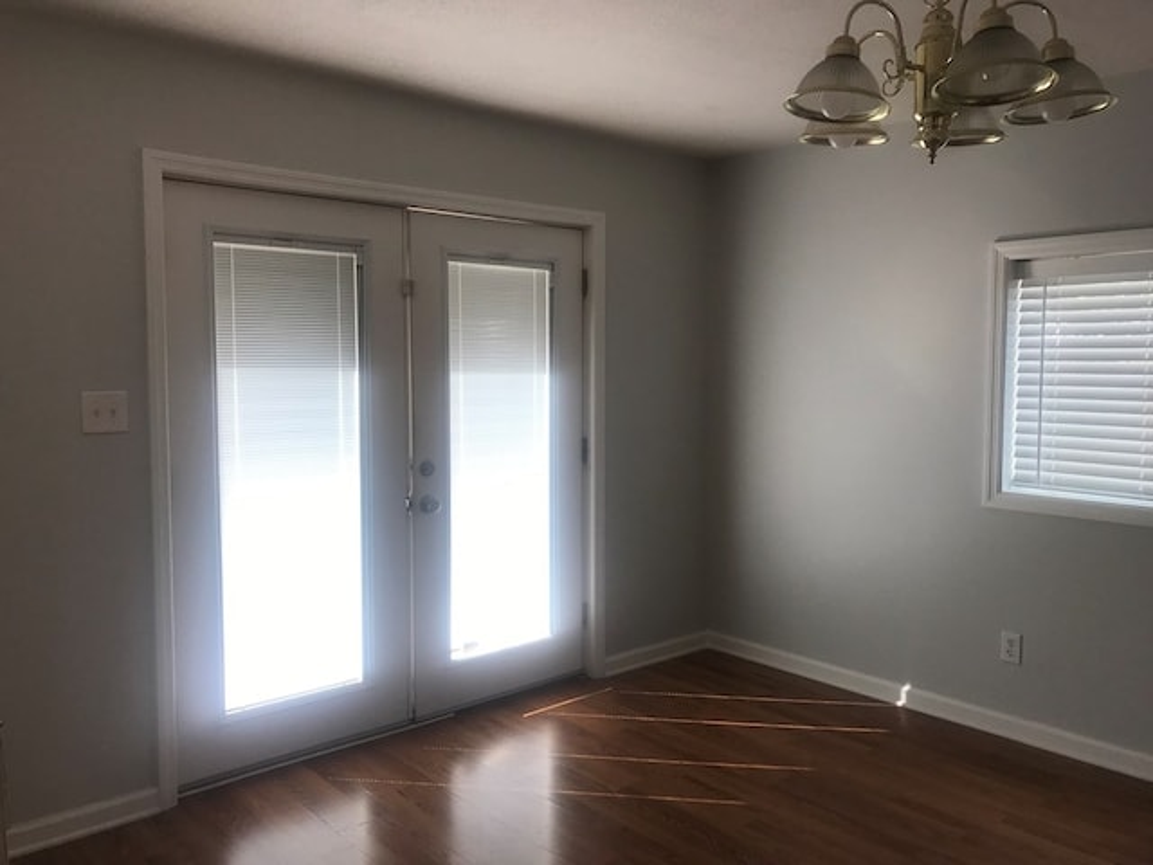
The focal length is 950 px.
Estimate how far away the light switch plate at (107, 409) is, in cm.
284.0
